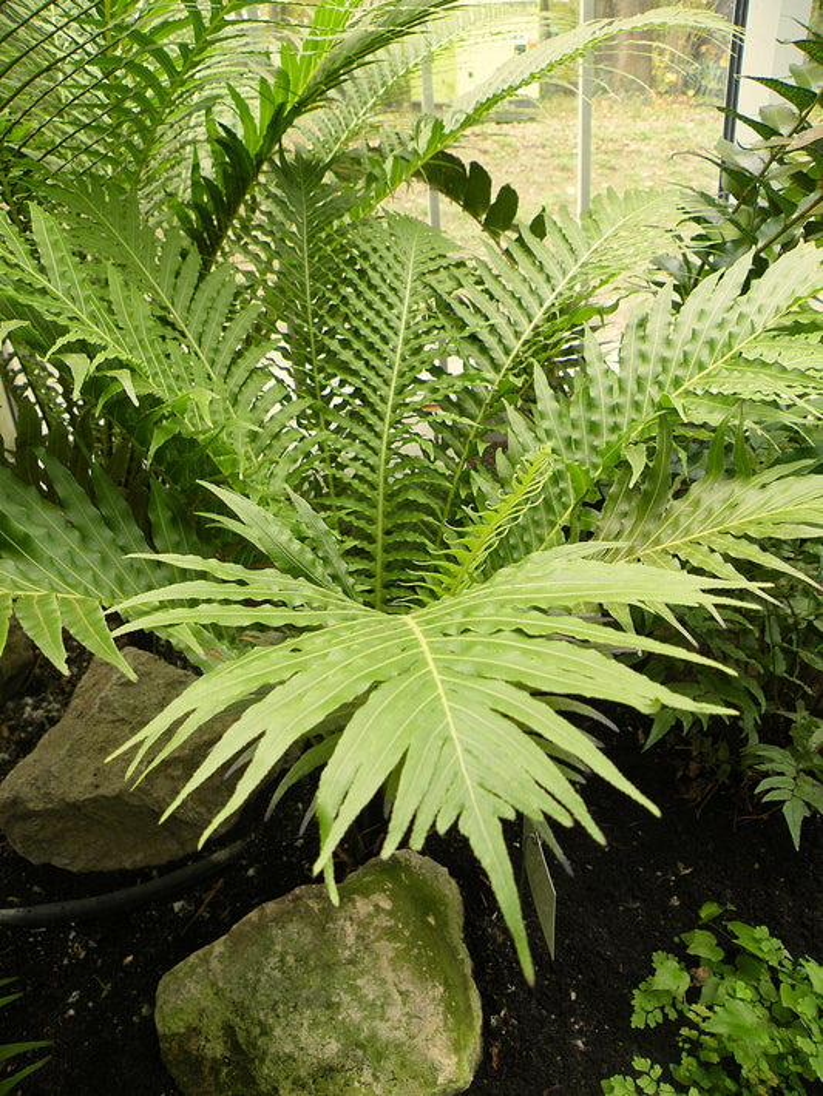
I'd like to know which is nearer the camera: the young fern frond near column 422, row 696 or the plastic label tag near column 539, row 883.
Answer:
The young fern frond.
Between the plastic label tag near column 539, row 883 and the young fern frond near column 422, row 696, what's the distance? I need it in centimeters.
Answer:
23.8 centimeters.
